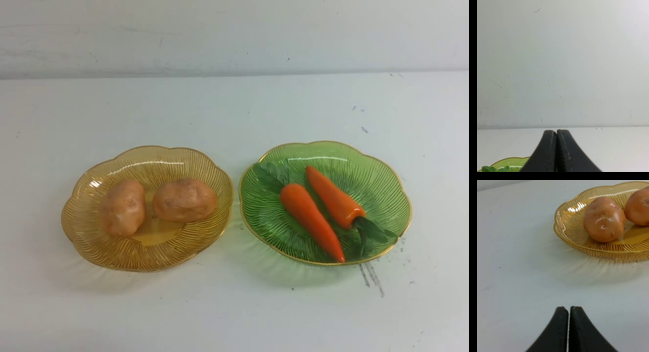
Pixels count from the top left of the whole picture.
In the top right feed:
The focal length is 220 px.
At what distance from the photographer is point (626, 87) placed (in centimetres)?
77.1

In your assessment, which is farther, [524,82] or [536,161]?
[524,82]

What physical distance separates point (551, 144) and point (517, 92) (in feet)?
2.429

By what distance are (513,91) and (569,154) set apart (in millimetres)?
754

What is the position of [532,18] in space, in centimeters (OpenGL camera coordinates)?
(-10.3, 22.5, -72.1)

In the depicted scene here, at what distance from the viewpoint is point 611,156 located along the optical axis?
64.3cm

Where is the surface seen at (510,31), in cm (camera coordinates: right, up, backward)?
(-18.1, 18.6, -73.9)

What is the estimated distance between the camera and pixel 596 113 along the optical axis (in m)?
0.816

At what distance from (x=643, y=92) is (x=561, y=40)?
335 mm

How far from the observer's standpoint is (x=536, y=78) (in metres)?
0.789

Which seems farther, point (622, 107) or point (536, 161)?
point (622, 107)

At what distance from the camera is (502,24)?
733mm

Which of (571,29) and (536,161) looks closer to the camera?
(536,161)

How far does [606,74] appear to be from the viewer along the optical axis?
0.762 meters

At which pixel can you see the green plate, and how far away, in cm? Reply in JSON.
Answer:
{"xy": [506, 162], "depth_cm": 58.7}

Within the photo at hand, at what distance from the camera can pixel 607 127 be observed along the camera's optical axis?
82.0 centimetres

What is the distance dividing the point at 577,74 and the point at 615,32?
0.606 feet

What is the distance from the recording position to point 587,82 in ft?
2.553
